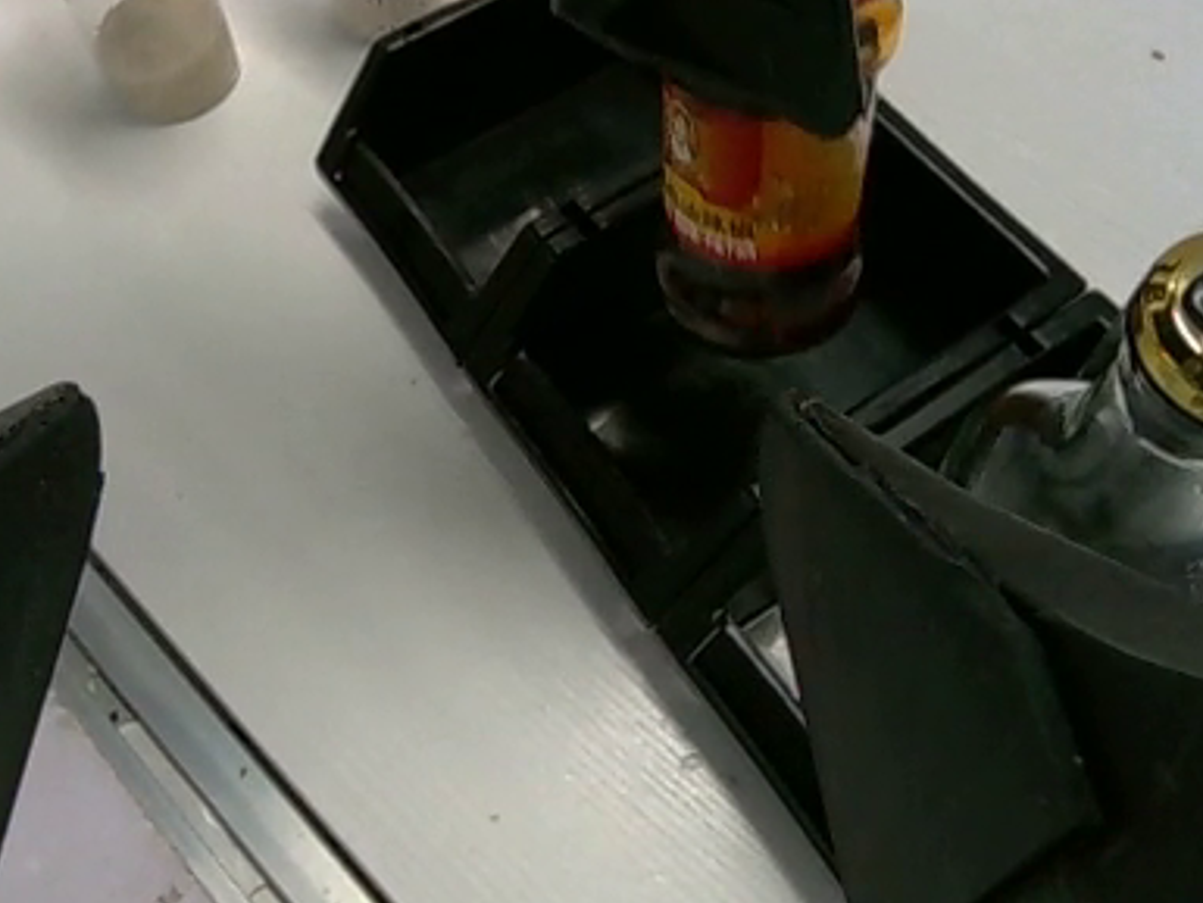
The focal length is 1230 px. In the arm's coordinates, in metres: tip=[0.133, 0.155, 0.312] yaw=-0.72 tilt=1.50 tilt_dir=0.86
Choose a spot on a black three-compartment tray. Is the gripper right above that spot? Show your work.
Black three-compartment tray: pixel (495, 142)
Where the gripper would land: (549, 857)
Gap right in the picture ~ -0.018 m
Gap up in the picture ~ 0.297 m
Picture right, in the arm's axes = (cos(yaw), sin(yaw)) = (cos(-0.72), sin(-0.72)) = (0.752, -0.659)
Picture up, in the arm's axes = (-sin(yaw), cos(yaw)) = (0.659, 0.752)
Move = gap right * picture right + gap up * picture up = -0.018 * (0.752, -0.659) + 0.297 * (0.659, 0.752) = (0.182, 0.235) m
Target = tip + move = (0.133, 0.155) + (0.182, 0.235) = (0.315, 0.390) m
Distance to move = sqrt(0.182**2 + 0.235**2) = 0.297 m
Lined up (within 0.02 m)? 0.297 >= 0.02, so no
